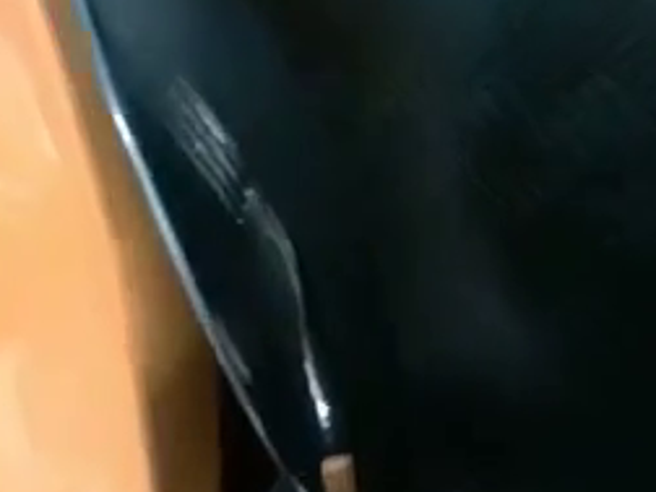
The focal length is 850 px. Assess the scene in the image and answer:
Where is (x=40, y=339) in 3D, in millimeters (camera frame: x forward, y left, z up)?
(158, 55, -18)

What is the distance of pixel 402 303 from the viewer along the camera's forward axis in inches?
4.17

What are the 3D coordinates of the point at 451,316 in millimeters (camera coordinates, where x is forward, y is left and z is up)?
(103, -15, -9)

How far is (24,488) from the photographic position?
6.99 inches

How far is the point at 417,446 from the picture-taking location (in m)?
0.109

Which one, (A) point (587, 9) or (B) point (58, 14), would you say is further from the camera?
(B) point (58, 14)

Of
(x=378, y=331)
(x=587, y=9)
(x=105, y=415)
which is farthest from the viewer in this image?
(x=105, y=415)

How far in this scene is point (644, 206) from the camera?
0.284 ft

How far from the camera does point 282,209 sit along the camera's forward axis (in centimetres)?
10.7

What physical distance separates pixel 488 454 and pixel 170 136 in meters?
0.056

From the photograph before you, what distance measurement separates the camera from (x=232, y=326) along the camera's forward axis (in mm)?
104

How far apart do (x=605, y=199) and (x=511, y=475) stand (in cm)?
3.6

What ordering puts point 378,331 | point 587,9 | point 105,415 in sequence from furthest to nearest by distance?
point 105,415, point 378,331, point 587,9

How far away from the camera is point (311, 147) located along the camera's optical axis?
108 millimetres

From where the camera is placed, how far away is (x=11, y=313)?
163mm

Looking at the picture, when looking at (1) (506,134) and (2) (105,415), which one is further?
(2) (105,415)

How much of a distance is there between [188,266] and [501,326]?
38 mm

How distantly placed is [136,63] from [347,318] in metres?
0.041

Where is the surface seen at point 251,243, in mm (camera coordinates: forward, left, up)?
(106, 10, 0)

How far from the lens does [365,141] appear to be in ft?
0.343

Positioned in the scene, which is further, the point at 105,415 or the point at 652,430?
the point at 105,415

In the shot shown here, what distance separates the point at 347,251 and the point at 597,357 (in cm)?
3.3
